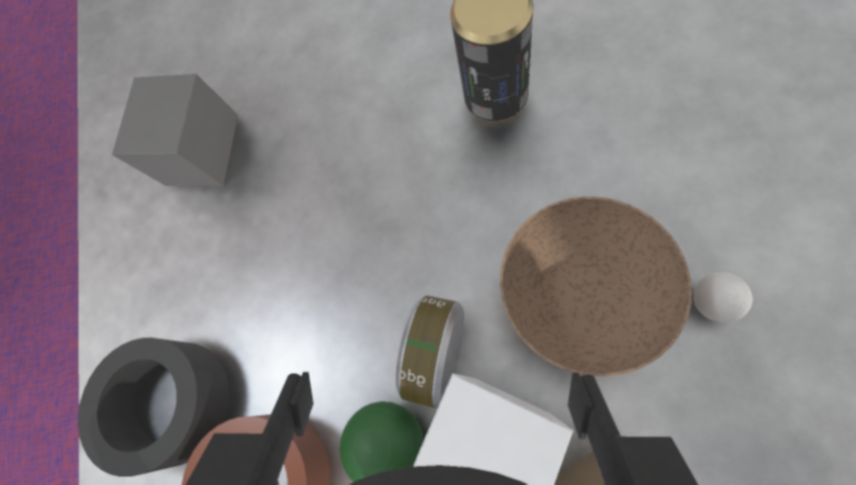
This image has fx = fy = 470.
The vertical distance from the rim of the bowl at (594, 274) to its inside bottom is 0.054 m.
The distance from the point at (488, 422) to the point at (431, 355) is 0.100 m.
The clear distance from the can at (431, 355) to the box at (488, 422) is 0.013 m.
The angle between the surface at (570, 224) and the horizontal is 55 deg.
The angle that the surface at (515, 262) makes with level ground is 63 deg.
